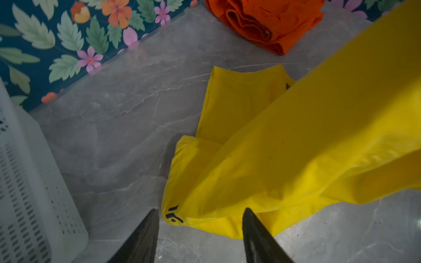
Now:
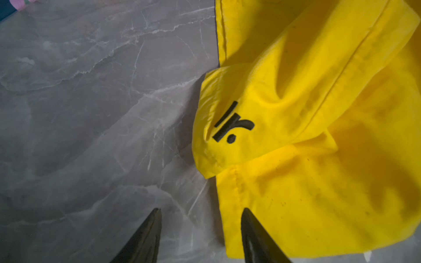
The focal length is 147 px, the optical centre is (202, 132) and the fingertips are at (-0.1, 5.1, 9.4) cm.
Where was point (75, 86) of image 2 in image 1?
[121, 119]
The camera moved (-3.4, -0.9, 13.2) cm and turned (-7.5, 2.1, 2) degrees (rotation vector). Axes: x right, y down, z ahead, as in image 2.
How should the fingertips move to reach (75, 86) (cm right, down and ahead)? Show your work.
In image 1: (121, 119)
Lens distortion: small
Without the rotation = (121, 119) rotated by (7.5, -2.1, -2) degrees = (111, 102)
Parallax in x = 111 - 75 = 36 px
Pixels from centre = 111 - 202 = -91 px
Depth = (focal length · move right - pixels from centre · move ahead) / parallax = (147 · (-3.4) - (-91) · 13.2) / 36 = (-499.8 - (-1201.2)) / 36 = 701.4 / 36 = 19.5 cm
Right of the camera ≈ -16.8 cm
Down from the camera ≈ -5.8 cm
Offset = (right, down, depth) - fingertips = (-16.8, -5.8, 19.5) - (-0.1, 5.1, 9.4) = (-16.7, -10.9, 10.1) cm
Between the fingers? no
